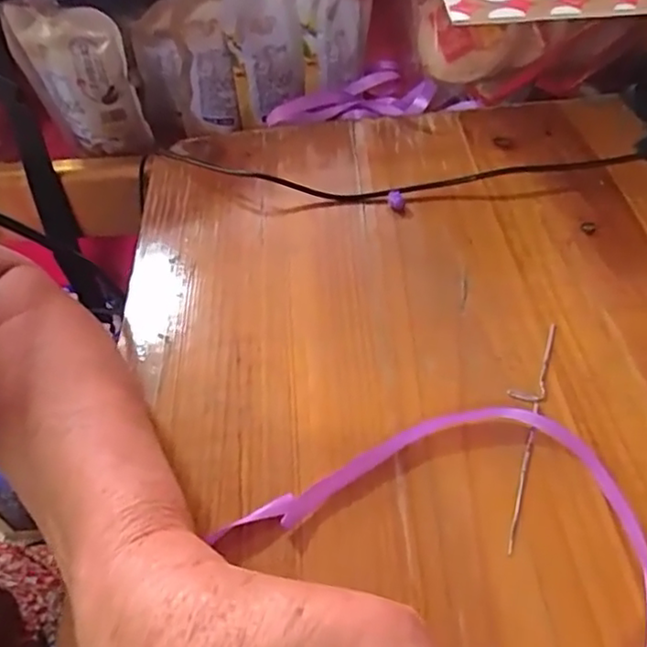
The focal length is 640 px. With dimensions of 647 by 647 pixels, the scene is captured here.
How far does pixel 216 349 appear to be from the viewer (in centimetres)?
33.7

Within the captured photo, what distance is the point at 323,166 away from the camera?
447 millimetres

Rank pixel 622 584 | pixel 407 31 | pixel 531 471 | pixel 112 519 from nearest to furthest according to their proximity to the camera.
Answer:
pixel 112 519 < pixel 622 584 < pixel 531 471 < pixel 407 31

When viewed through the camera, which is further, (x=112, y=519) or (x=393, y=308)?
(x=393, y=308)

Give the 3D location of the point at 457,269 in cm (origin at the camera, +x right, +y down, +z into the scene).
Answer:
(7.7, -3.1, 36.2)

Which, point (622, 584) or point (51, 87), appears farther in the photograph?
point (51, 87)

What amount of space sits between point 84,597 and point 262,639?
0.057 metres

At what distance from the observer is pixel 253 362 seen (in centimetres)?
32.6

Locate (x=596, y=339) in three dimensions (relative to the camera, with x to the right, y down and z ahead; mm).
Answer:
(136, 8, 317)

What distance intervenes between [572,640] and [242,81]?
438mm

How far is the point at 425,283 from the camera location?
35.7 centimetres

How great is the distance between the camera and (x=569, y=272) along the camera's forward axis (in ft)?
1.148

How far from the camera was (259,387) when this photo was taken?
0.317 m

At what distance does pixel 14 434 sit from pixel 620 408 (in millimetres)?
255

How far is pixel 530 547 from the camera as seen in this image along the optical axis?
0.252 metres

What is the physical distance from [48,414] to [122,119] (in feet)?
1.160

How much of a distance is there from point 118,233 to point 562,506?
0.408m

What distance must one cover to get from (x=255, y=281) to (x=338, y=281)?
4.8 centimetres

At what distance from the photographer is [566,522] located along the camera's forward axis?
10.10 inches

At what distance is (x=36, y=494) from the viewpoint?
0.224m

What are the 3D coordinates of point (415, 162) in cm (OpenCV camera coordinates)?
(6.3, -11.0, 43.1)

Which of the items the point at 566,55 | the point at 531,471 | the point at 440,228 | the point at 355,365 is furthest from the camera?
the point at 566,55

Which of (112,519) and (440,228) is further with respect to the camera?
(440,228)
